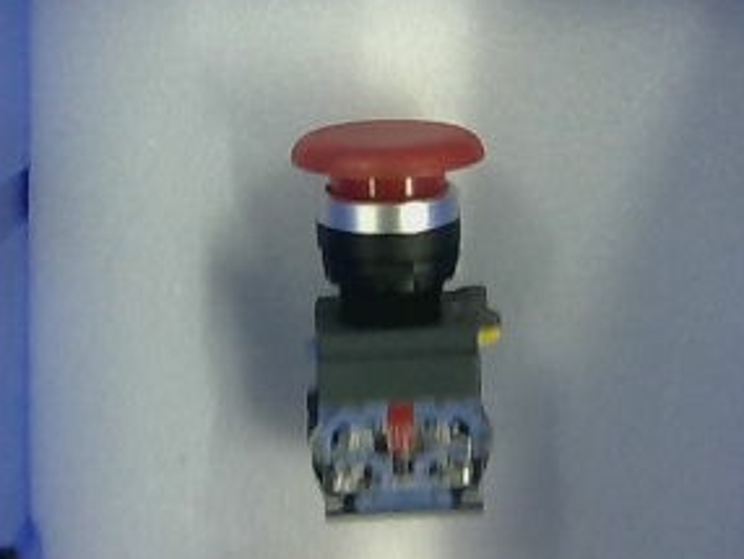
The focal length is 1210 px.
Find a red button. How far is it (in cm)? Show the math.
Pixel: (383, 159)
Opposite edges: (295, 161), (477, 161)
Size in pixels = 477 − 295 = 182 px
Actual size ≈ 3.7 cm
Distance = focal length × actual size ÷ size in pixels = 1210 × 3.7 ÷ 182 = 24.6 cm
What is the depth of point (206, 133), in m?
0.265
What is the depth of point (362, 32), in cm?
26.4
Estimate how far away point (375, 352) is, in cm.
24.0
